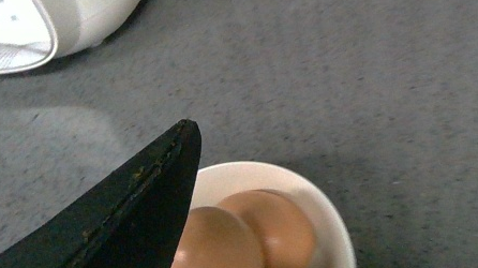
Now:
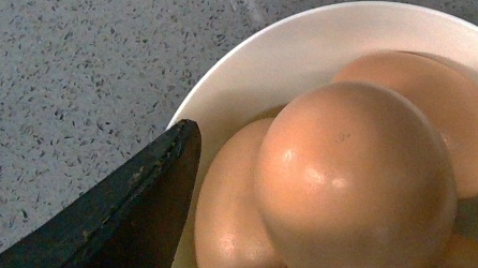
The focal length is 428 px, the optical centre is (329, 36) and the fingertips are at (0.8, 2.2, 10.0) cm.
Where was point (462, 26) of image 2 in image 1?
[284, 172]
